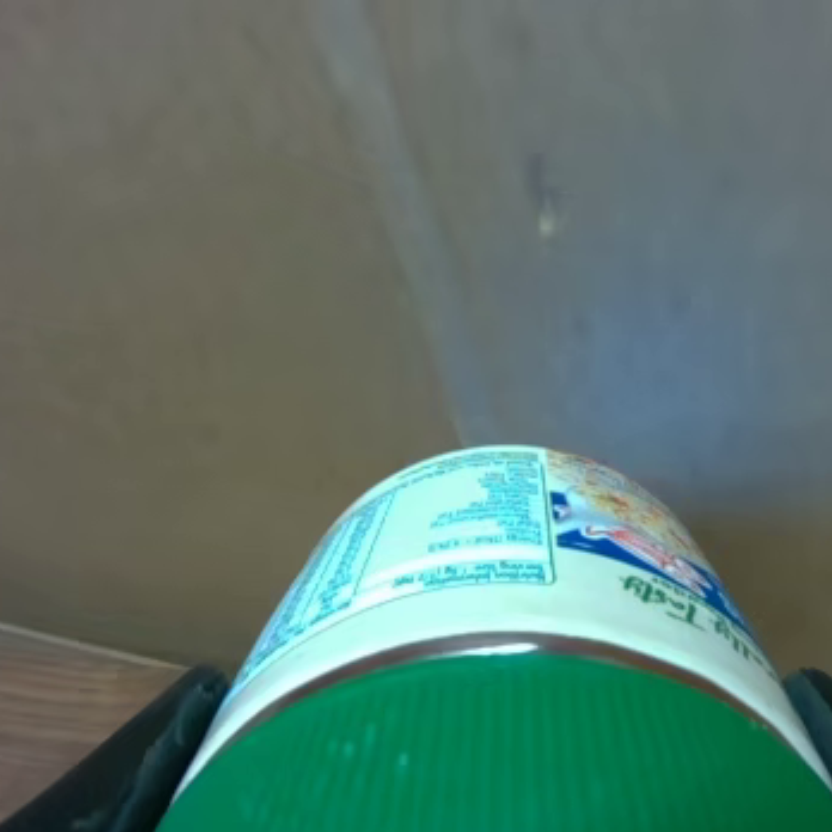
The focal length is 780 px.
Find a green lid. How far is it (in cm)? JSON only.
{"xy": [546, 756], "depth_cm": 5.9}
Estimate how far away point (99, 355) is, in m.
0.27
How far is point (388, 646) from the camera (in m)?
0.07
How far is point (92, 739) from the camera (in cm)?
38.2
